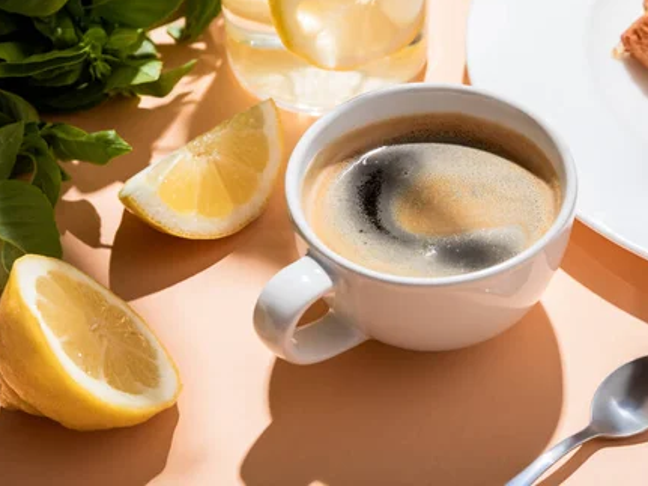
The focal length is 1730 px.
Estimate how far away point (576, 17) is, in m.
0.669
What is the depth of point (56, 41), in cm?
62.8
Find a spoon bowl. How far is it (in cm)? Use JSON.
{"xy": [635, 396], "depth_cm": 53.4}
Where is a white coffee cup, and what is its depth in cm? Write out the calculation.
Location: (406, 295)
Endpoints: (271, 349), (557, 139)
Apparent size = sqrt((557 - 271)**2 + (349 - 139)**2) = 355 px
Actual size ~ 10.6 cm
Distance from the camera = focal length * actual size / apparent size = 1730 * 10.6 / 355 = 51.7 cm
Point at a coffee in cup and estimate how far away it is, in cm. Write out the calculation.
Location: (432, 194)
Endpoints: (302, 197), (561, 188)
Apparent size = sqrt((561 - 302)**2 + (197 - 188)**2) = 259 px
Actual size ~ 8.1 cm
Distance from the camera = focal length * actual size / apparent size = 1730 * 8.1 / 259 = 54.1 cm
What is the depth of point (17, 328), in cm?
51.0
